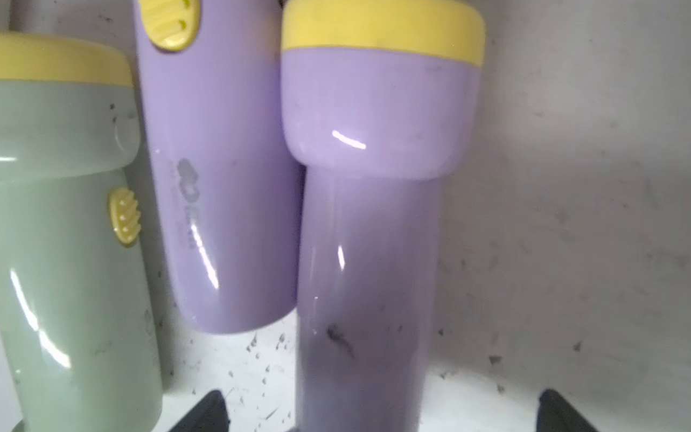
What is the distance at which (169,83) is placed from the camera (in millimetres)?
83

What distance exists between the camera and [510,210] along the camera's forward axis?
105 mm

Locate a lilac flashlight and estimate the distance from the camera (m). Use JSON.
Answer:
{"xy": [367, 275], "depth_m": 0.085}

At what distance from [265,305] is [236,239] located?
0.02 meters

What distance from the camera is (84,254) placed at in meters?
0.11

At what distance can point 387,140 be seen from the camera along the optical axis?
7.2cm

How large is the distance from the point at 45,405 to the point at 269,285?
79 millimetres

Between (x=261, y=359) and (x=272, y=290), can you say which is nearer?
(x=272, y=290)

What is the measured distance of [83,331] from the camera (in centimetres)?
11.5

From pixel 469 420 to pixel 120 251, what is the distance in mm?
123

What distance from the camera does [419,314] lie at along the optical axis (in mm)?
89

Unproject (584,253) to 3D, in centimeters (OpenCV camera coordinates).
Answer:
(7.1, 1.0, 10.2)

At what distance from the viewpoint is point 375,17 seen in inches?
2.53

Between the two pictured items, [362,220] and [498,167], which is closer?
[362,220]

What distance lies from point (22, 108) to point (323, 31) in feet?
0.25

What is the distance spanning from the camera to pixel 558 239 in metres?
0.10

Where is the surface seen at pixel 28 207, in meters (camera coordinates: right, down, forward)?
(-0.082, -0.002, 0.104)

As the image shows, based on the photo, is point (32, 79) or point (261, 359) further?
point (261, 359)
